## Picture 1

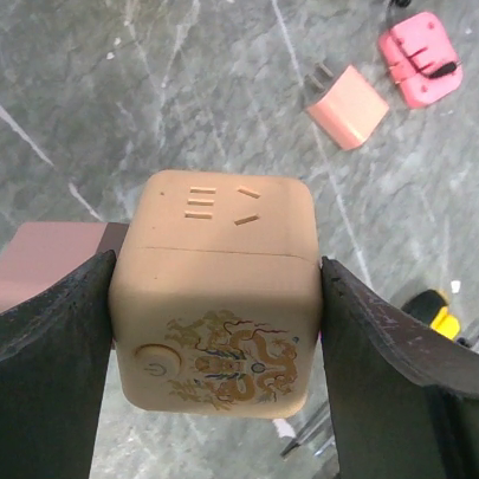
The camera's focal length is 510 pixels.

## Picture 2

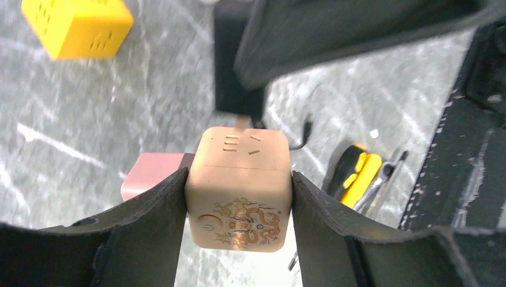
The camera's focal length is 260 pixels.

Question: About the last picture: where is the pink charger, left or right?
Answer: left

